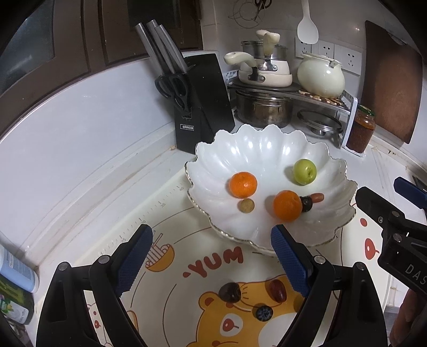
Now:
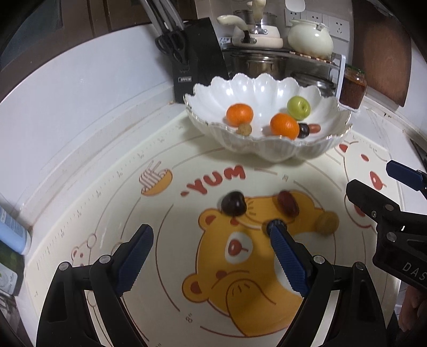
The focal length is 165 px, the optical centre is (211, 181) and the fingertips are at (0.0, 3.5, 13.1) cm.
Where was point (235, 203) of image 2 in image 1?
[231, 295]
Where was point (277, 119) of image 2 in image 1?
[281, 200]
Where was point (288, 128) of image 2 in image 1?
[290, 209]
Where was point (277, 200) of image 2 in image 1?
[269, 286]
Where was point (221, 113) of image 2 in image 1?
[225, 176]
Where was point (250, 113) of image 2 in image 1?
[254, 184]
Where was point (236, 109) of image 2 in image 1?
[239, 181]
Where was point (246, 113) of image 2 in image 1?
[250, 184]
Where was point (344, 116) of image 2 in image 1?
[350, 191]
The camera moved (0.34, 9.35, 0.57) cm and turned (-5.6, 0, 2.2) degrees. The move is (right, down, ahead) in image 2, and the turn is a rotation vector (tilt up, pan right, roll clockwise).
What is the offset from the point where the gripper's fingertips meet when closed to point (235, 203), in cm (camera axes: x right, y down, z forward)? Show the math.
In image 1: (231, 295)
Lens distortion: too large to triangulate
Depth by eye ~ 16.2 cm
Right of the camera = (x - centre x) * depth / focal length = (235 - 211) * 16.2 / 165 = 2.4 cm
Down from the camera = (y - centre y) * depth / focal length = (203 - 181) * 16.2 / 165 = 2.2 cm
From the fingertips = (right, down, depth) - fingertips = (2.4, 2.2, 16.2) - (0.0, 3.5, 13.1) = (2.4, -1.3, 3.1) cm
Between the fingers? no
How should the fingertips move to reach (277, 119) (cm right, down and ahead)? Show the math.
In image 1: (281, 200)
Lens distortion: too large to triangulate
Depth by eye ~ 21.4 cm
Right of the camera ~ 9.7 cm
Down from the camera ~ -9.0 cm
From the fingertips = (right, down, depth) - fingertips = (9.7, -9.0, 21.4) - (0.0, 3.5, 13.1) = (9.7, -12.5, 8.3) cm
Between the fingers? no
